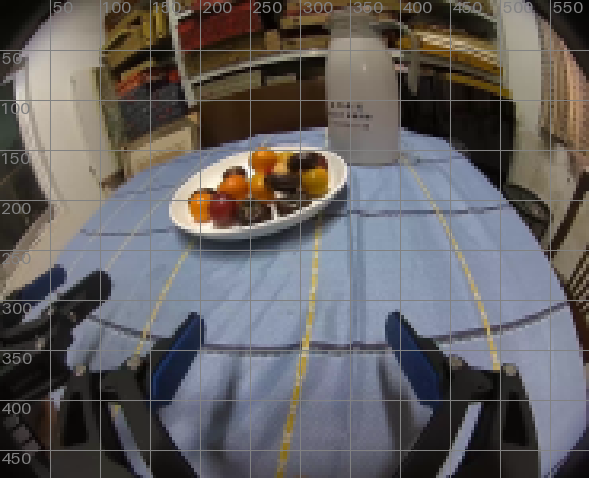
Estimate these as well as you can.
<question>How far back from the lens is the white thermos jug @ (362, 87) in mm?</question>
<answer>About 277 millimeters</answer>
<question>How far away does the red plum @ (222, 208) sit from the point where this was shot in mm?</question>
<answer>About 248 millimeters</answer>
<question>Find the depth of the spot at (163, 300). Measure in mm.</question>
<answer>About 204 millimeters</answer>
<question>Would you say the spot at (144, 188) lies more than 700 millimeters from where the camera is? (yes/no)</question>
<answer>No</answer>
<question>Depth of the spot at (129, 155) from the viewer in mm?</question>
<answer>About 1098 millimeters</answer>
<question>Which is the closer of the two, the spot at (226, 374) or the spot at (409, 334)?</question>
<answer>The spot at (409, 334)</answer>
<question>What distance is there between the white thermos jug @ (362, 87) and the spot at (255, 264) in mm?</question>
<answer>About 311 millimeters</answer>
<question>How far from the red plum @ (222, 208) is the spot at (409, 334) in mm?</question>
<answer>About 226 millimeters</answer>
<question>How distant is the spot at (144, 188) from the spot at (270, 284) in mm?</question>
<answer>About 502 millimeters</answer>
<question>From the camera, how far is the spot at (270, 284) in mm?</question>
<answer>About 204 millimeters</answer>
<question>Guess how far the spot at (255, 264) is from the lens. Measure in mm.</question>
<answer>About 226 millimeters</answer>
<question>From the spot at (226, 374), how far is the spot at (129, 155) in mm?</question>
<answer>About 1590 millimeters</answer>
